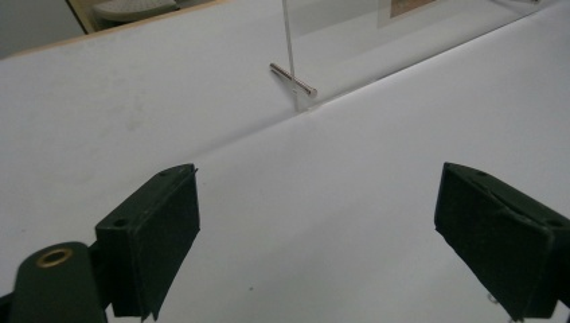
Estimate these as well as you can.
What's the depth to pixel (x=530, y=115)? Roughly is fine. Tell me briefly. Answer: 227 mm from the camera.
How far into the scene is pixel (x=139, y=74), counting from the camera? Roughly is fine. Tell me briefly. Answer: About 284 mm.
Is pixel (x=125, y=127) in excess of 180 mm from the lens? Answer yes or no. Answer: yes
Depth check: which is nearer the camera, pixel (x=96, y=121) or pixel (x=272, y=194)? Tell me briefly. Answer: Pixel (x=272, y=194), it seems.
